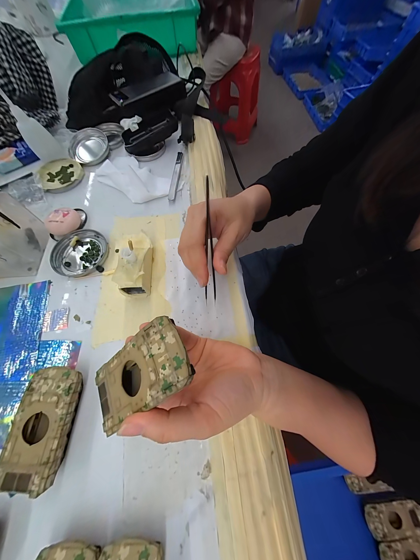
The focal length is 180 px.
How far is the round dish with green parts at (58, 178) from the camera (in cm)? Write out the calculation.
Opposite edges: (37, 174), (84, 174)
True size across the line of sight ≈ 8.8 cm
Size in pixels = 84 − 37 = 47 px
Distance = focal length × true size ÷ size in pixels = 180 × 8.8 ÷ 47 = 33.7 cm
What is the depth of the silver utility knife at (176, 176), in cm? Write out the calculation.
Opposite edges: (181, 151), (170, 201)
True size across the line of sight ≈ 9.4 cm
Size in pixels = √((181 − 170)² + (201 − 151)²) = 51 px
Distance = focal length × true size ÷ size in pixels = 180 × 9.4 ÷ 51 = 33.2 cm
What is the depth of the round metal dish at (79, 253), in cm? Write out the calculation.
Opposite edges: (50, 253), (108, 253)
True size across the line of sight ≈ 8.7 cm
Size in pixels = 108 − 50 = 58 px
Distance = focal length × true size ÷ size in pixels = 180 × 8.7 ÷ 58 = 27.0 cm
